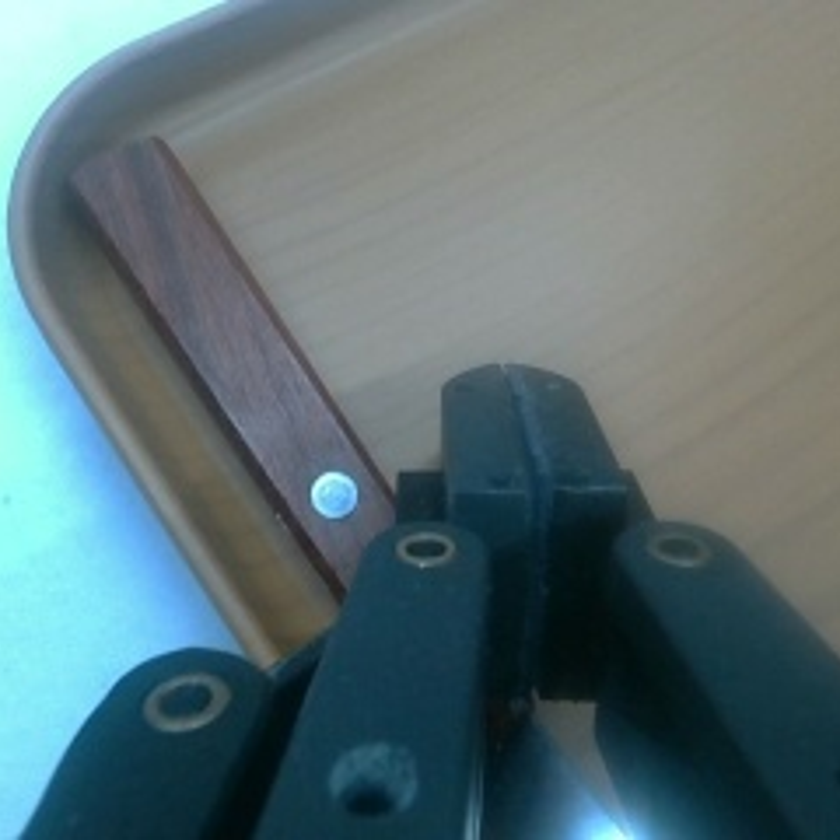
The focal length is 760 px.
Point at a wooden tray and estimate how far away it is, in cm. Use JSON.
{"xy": [789, 215], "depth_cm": 14.2}
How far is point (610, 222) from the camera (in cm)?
13.6
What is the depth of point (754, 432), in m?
0.13
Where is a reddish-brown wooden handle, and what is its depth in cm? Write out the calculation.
Pixel: (166, 243)
Opposite edges: (199, 386), (284, 331)
Size in the image = √((284 - 199)² + (386 - 331)²) = 101 px
Actual size ≈ 1.4 cm
Distance = focal length × actual size / size in the image = 760 × 1.4 / 101 = 10.5 cm
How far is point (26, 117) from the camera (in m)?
0.13
